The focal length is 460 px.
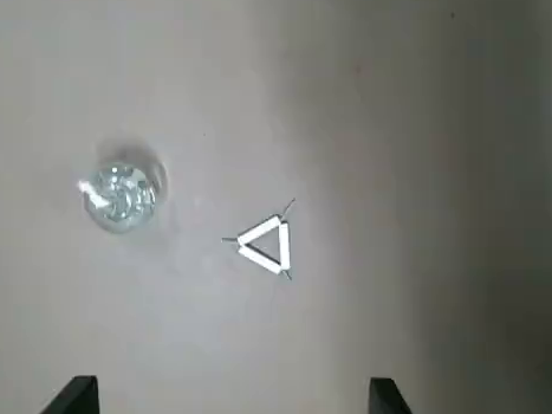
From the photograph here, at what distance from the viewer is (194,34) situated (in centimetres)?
50.4

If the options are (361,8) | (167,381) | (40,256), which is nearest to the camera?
(361,8)

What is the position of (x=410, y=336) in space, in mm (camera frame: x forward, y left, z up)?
(587, -173, -167)

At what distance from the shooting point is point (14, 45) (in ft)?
1.631

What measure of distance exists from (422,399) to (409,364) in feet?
0.185

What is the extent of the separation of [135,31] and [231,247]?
264 mm

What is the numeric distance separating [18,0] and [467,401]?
729 millimetres

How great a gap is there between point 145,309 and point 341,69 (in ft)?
1.208

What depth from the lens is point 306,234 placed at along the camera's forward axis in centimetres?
55.3

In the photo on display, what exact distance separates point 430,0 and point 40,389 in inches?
26.31

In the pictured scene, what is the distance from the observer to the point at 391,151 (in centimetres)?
53.9

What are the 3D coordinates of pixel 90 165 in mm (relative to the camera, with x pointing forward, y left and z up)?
(527, 215, 48)

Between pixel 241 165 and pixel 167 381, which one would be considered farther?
pixel 167 381

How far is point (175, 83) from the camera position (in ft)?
1.683

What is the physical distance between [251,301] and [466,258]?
271 millimetres

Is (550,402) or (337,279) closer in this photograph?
(337,279)

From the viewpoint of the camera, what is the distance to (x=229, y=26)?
504 millimetres

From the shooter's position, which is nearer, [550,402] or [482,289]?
[482,289]

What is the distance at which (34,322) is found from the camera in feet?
1.840

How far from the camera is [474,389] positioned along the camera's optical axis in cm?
60.6

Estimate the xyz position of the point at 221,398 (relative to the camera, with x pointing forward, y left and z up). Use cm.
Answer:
(59.3, 7.2, -25.4)

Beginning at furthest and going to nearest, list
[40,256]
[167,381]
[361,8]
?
[167,381] → [40,256] → [361,8]

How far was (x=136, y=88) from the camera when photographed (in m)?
0.512
